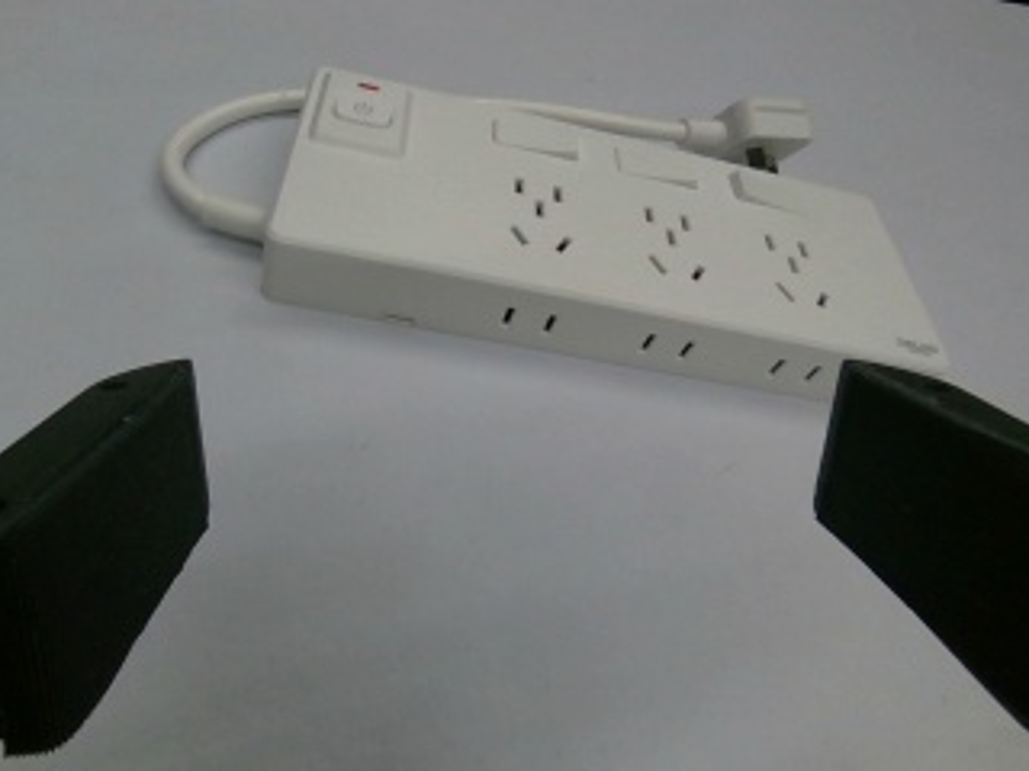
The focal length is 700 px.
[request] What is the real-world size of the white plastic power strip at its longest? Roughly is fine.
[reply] 21 centimetres.
